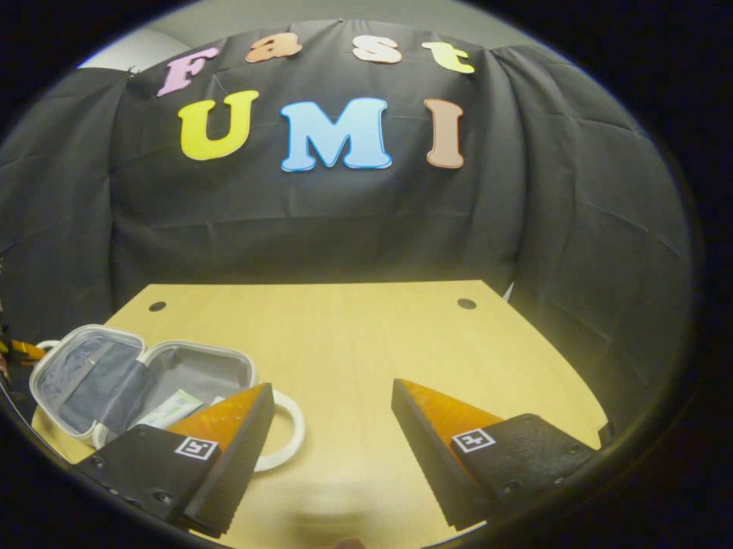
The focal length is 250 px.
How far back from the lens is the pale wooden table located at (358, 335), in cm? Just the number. 48.3
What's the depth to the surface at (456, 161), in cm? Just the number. 72.4
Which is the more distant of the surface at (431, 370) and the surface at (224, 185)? surface at (224, 185)
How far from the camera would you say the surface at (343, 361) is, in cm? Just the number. 41.2
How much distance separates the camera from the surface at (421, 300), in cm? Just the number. 63.2
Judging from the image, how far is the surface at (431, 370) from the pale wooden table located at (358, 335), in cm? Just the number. 16.9
